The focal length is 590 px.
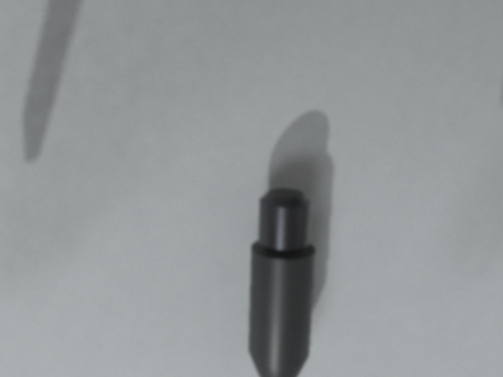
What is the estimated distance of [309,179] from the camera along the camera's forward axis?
15.0 centimetres

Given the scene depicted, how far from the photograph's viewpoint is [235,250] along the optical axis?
0.152 meters

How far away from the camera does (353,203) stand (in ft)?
0.506

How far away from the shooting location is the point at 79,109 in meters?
0.135

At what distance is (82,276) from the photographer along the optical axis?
0.146 meters

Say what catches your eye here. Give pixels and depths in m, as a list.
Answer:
- plug (280, 286): 0.139 m

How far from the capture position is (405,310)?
6.52 inches

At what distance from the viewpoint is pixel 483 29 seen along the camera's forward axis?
0.149 meters

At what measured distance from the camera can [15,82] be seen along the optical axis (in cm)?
13.1
